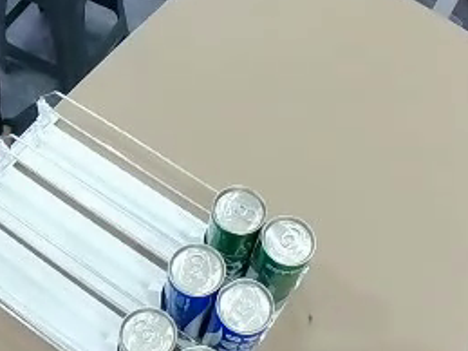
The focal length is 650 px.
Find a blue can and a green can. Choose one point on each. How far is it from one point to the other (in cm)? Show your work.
Blue can: at (197, 268), depth: about 57.7 cm
Green can: at (237, 210), depth: about 60.7 cm
Difference across the image: about 6.4 cm
Depth difference = 60.7 - 57.7 = 3.0 cm
Distance = sqrt(difference across the image^2 + depth difference^2) = sqrt(6.4^2 + 3.0^2) = 7.1 cm
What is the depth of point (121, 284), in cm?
70.9
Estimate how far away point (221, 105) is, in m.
0.84
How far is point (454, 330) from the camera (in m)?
0.73
